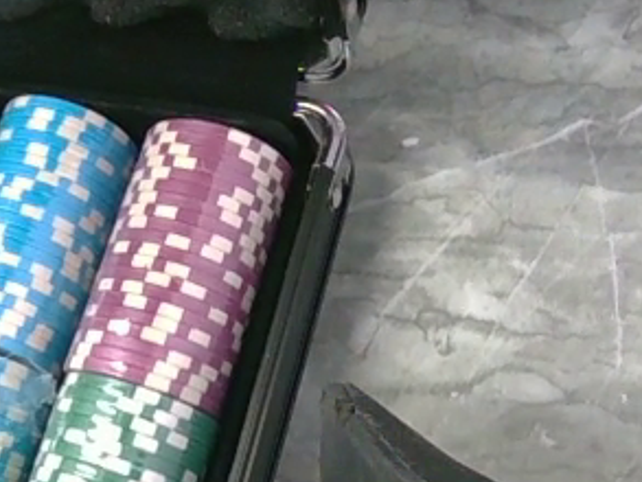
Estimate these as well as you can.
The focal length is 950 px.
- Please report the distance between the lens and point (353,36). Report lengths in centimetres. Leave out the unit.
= 23.2
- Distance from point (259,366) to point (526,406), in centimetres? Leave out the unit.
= 6.8
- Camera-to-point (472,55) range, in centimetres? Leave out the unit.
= 28.5
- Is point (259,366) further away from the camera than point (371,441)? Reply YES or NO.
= YES
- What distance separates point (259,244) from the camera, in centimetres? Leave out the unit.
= 23.3
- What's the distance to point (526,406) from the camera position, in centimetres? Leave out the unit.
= 24.4
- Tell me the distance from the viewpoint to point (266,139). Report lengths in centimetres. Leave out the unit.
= 24.1
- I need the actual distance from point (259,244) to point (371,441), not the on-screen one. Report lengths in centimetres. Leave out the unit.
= 12.2
